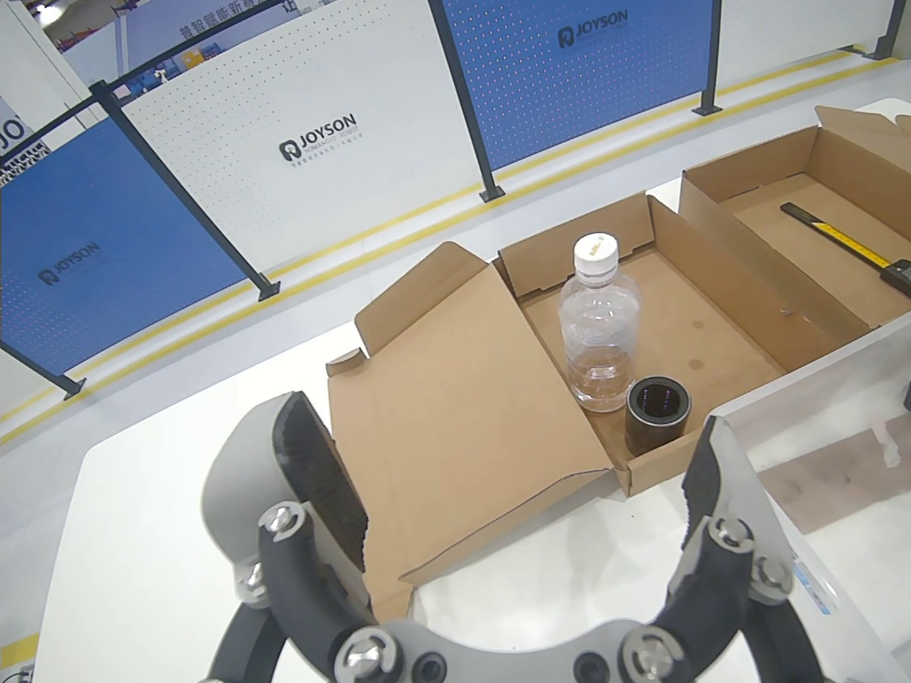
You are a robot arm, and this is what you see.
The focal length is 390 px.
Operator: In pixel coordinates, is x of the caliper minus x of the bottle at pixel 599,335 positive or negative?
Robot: positive
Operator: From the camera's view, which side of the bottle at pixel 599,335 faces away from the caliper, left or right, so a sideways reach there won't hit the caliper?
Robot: left
